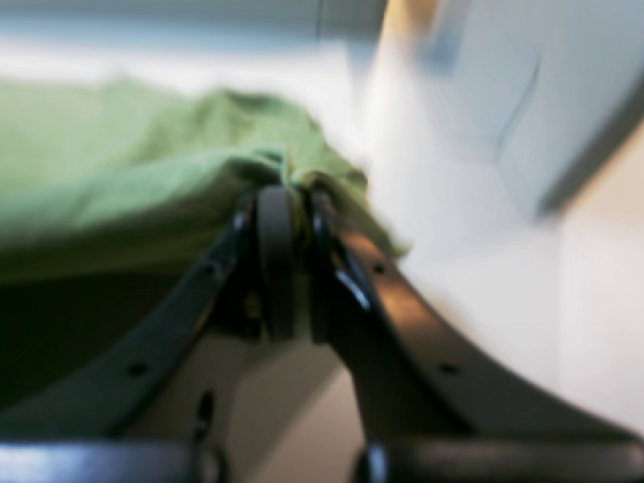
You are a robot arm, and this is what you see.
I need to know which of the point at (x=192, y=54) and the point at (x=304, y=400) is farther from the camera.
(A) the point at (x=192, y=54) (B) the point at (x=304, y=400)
A

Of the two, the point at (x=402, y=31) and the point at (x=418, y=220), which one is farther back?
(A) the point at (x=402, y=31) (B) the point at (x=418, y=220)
A

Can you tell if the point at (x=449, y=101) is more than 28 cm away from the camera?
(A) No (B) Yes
B

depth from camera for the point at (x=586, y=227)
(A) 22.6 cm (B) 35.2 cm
B

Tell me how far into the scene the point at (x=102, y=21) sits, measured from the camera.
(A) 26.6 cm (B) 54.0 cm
B

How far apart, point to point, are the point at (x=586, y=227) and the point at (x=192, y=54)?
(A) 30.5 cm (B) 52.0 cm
B

